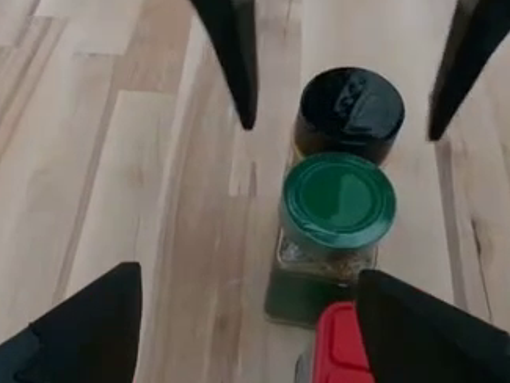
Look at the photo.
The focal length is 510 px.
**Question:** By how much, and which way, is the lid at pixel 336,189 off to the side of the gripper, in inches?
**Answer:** 1.6 in to the right

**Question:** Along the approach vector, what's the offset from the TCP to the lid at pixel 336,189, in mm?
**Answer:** 96 mm

